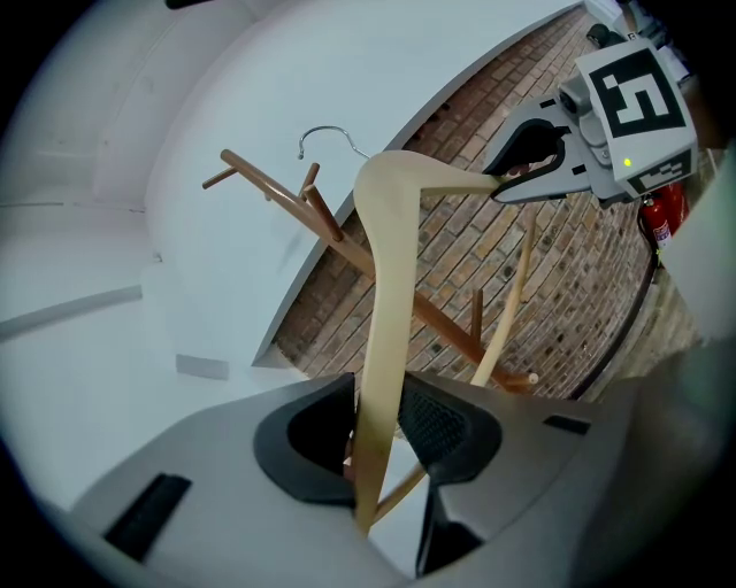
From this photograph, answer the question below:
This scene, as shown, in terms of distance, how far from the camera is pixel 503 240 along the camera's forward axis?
0.47 metres

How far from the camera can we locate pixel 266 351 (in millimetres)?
705

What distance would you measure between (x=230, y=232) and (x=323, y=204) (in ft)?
1.75

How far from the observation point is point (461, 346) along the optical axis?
0.25m

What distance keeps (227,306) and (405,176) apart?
0.75 meters

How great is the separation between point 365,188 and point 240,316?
0.68 metres

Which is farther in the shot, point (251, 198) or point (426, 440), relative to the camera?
point (251, 198)

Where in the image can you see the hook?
[326, 128]

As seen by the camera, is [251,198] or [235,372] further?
[235,372]

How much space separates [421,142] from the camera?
1.507 ft

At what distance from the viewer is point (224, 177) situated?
28.1 centimetres

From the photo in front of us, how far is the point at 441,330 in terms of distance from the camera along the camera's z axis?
0.819ft

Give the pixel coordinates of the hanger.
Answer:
(385,286)

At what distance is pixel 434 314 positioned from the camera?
250 mm

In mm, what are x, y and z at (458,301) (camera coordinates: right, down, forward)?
(296, 33, 537)

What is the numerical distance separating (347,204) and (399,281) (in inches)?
16.66

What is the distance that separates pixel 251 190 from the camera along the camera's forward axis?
45.8 centimetres

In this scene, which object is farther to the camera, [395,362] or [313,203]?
[313,203]

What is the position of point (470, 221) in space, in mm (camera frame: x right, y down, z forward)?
(322, -224, 482)
